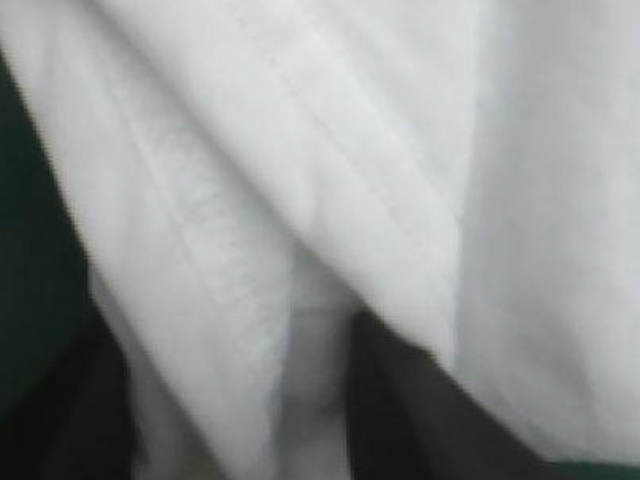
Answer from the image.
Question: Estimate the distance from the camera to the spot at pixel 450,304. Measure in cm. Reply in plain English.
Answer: Around 12.5 cm.

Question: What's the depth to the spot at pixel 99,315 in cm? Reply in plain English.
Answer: Looks like 10.9 cm.

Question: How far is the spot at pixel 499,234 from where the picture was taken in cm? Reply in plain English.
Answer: Looks like 12.4 cm.

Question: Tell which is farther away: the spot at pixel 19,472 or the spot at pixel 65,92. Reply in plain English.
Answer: The spot at pixel 65,92 is further away.

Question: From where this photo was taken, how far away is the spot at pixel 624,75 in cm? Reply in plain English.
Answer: That's 11.8 cm.

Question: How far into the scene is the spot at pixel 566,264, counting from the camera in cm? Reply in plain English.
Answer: That's 12.6 cm.

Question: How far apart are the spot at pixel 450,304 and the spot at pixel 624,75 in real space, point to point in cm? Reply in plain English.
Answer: 4.2 cm or so.

